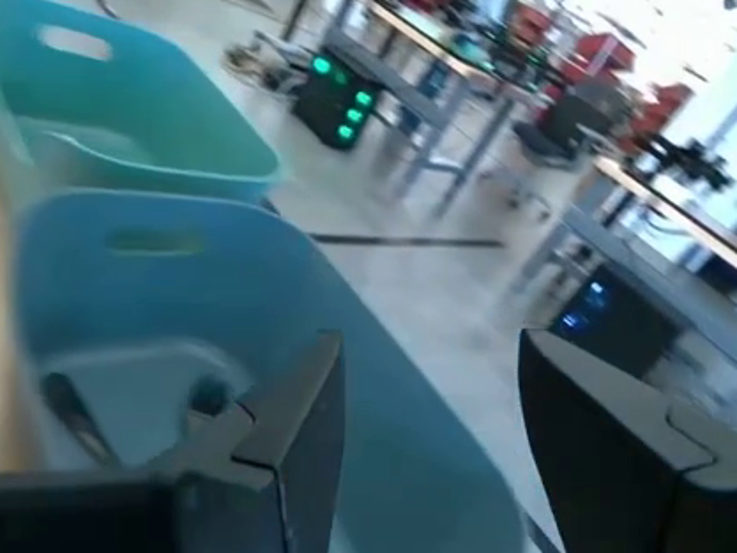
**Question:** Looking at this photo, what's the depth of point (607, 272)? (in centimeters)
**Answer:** 272.9cm

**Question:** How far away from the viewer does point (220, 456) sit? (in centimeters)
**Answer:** 6.3cm

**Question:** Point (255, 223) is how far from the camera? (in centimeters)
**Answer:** 38.8cm

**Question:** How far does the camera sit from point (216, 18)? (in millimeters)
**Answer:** 3974mm

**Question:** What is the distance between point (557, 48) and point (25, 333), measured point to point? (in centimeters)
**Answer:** 468.1cm

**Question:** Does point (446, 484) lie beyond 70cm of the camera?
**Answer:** no

